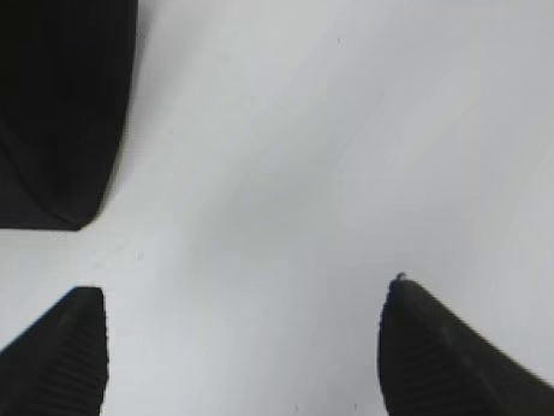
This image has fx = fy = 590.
Prompt: Work out how far the surface at column 195, row 334 is from the camera's viewpoint. A rough figure will do.
Response: 36 cm

Prompt: What is the depth value of the surface at column 367, row 370? A rough figure will do.
Response: 37 cm

Prompt: If you measured straight from the surface at column 195, row 334 to the surface at column 379, row 197 with a ruler, what would you get? A rough figure will do.
Response: 14 cm

Prompt: depth of the surface at column 256, row 137
A rough figure will do.
Response: 37 cm

Prompt: What distance is the surface at column 488, row 373 from the camera at? A rough figure will do.
Response: 9 cm

